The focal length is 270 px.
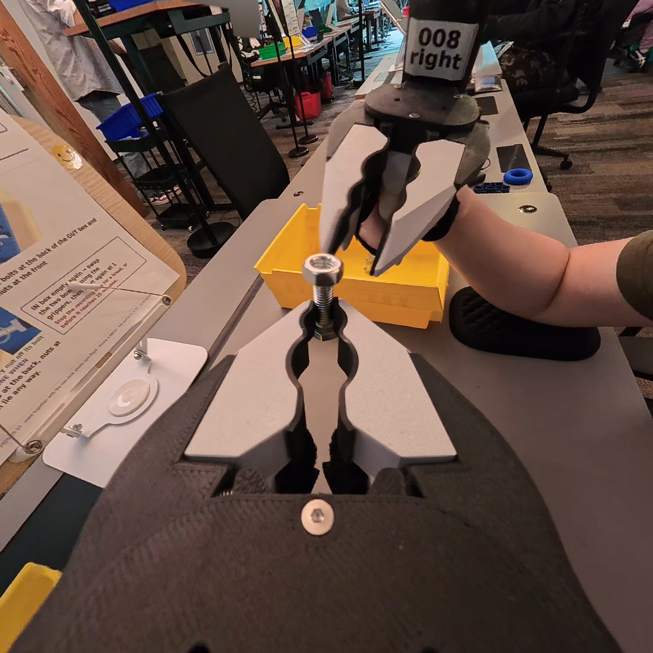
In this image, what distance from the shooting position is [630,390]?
32.9 cm

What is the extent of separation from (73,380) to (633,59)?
5.344 meters

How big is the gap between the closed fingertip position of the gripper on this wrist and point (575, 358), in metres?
0.393

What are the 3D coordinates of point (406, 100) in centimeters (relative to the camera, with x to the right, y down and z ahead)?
(5.2, -14.6, 17.7)

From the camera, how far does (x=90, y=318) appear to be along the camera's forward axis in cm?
30.2

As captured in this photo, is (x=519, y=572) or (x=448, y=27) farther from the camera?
(x=448, y=27)

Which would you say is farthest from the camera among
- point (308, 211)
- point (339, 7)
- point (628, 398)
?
point (339, 7)

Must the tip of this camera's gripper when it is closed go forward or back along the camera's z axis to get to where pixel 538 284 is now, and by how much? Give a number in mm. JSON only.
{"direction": "forward", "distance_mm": 181}

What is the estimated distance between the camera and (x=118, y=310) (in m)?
0.323

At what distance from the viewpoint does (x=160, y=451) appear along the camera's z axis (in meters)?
0.066

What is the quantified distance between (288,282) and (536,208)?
566 mm

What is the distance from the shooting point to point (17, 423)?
0.247m

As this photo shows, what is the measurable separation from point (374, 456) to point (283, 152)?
152.13 inches

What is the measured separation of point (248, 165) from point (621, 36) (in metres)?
4.762

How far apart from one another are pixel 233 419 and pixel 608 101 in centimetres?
434.7

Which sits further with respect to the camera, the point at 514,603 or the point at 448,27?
the point at 448,27

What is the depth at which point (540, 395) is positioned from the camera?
1.124 feet

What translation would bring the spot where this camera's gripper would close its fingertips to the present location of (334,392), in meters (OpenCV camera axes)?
(0.012, 0.109, 0.238)

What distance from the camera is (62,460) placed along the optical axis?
384 mm

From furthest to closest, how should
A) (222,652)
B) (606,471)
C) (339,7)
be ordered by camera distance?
(339,7)
(606,471)
(222,652)

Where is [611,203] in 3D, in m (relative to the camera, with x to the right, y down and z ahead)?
(1.731, -0.749, 1.665)

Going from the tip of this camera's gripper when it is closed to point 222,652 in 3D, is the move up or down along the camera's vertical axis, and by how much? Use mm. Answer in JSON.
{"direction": "down", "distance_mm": 58}

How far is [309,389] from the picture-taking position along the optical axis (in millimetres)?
400

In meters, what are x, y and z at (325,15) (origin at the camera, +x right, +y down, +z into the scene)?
(-0.015, -5.440, 4.792)

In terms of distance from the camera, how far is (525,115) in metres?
1.617

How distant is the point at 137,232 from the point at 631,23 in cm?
518.5

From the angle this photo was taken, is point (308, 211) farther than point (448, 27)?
Yes
